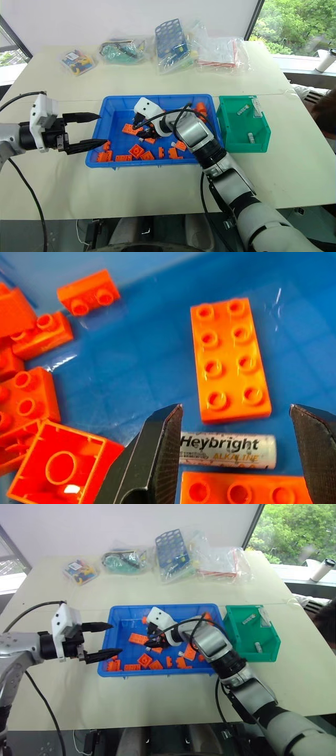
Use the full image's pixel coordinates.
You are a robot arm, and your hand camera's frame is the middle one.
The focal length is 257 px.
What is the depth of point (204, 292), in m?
0.161
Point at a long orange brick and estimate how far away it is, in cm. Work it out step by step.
Position in the image: (231, 361)
Endpoints: (195, 365), (261, 356)
Size in pixels = √((261 − 195)² + (365 − 356)²) = 67 px
Actual size ≈ 3.3 cm
Distance from the camera = focal length × actual size / size in pixels = 257 × 3.3 / 67 = 12.7 cm
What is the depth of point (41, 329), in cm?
15.1
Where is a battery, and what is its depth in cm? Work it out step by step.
Position in the image: (226, 451)
Endpoints: (227, 466), (228, 434)
Size in pixels = √((228 − 227)² + (466 − 434)²) = 32 px
Actual size ≈ 1.4 cm
Distance from the camera = focal length × actual size / size in pixels = 257 × 1.4 / 32 = 11.2 cm
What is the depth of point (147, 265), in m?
0.173
